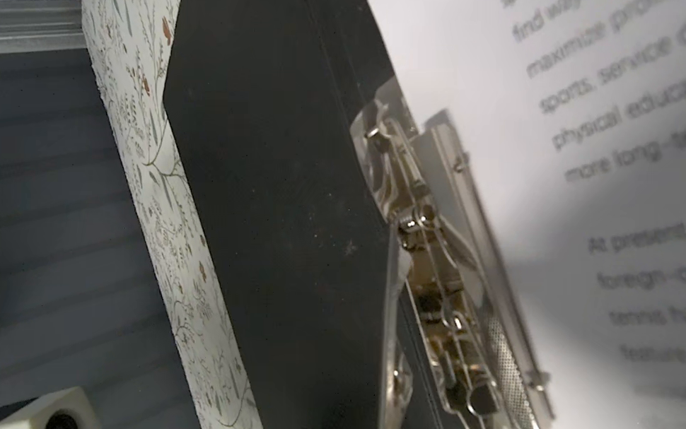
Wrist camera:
> Depth-wise, the spot at (227,144) or the spot at (269,84): which comes first?
The spot at (269,84).
> is the spot at (527,278) further away than 20 cm from cam
Answer yes or no.
No.
> Tell me which of the spot at (272,96) and the spot at (18,234) is more distant from the lens.
The spot at (18,234).
> Given the spot at (119,283) and the spot at (180,85), return the one farther from the camera.
The spot at (119,283).
> Taking depth into account, what's the distance between the spot at (119,283) and the spot at (272,96) in cm?
~58.0 cm.
